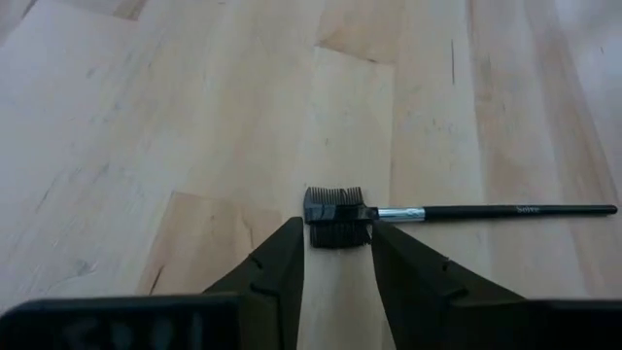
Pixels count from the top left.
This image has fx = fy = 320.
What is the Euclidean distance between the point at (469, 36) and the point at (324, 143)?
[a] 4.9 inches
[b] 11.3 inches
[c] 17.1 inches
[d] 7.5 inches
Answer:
a
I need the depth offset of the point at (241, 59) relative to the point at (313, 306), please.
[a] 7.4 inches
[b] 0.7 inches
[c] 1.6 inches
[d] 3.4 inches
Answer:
c
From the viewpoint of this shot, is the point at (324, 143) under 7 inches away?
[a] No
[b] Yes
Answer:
b
